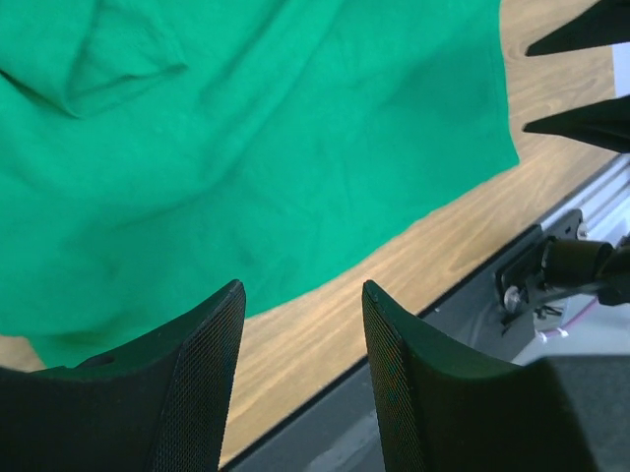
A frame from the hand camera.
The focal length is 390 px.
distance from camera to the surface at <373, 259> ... 313 millimeters
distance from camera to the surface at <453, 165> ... 358 millimeters
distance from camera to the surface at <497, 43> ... 382 millimeters
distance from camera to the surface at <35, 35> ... 177 millimeters
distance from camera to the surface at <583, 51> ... 494 millimeters
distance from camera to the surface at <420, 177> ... 334 millimeters
